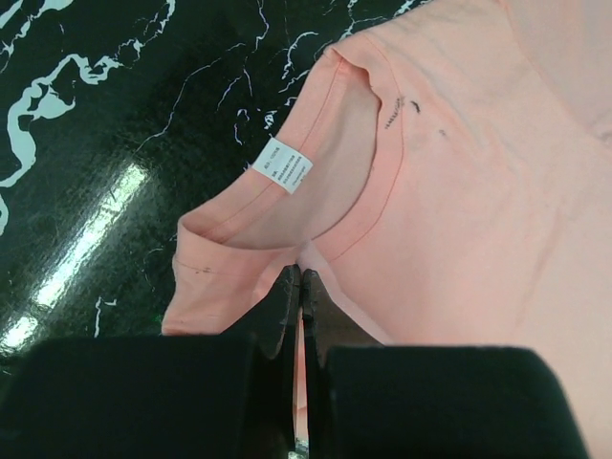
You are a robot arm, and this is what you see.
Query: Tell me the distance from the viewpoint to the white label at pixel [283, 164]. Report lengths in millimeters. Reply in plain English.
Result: The range from the camera to the white label at pixel [283, 164] is 240 millimeters.
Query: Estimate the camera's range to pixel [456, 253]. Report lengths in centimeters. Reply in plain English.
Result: Pixel [456, 253] is at a depth of 29.0 centimeters.
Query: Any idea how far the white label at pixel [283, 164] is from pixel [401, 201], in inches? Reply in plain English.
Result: A string stretched from the white label at pixel [283, 164] to pixel [401, 201] would measure 3.6 inches.
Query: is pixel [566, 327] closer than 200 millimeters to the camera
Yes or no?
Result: no
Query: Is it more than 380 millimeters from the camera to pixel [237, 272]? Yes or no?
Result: no
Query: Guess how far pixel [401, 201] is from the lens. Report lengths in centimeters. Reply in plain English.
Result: The estimated depth of pixel [401, 201] from the camera is 27.0 centimeters.
